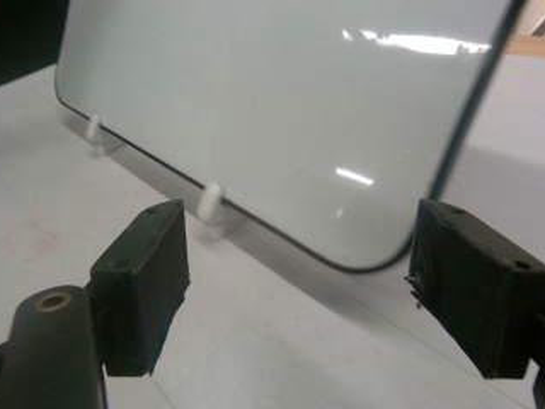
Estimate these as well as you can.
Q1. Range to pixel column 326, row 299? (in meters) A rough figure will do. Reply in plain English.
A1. From the viewpoint of this photo, pixel column 326, row 299 is 0.19 meters away.

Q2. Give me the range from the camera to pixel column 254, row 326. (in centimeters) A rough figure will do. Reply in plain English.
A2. The camera is separated from pixel column 254, row 326 by 18 centimeters.

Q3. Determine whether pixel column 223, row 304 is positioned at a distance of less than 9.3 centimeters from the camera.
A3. no

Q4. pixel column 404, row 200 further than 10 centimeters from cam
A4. yes

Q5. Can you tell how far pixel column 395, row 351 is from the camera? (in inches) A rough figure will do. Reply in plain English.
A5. Looking through the camera, pixel column 395, row 351 is about 6 inches away.

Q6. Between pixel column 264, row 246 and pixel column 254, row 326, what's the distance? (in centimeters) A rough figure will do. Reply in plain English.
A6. The distance from pixel column 264, row 246 to pixel column 254, row 326 is 5 centimeters.

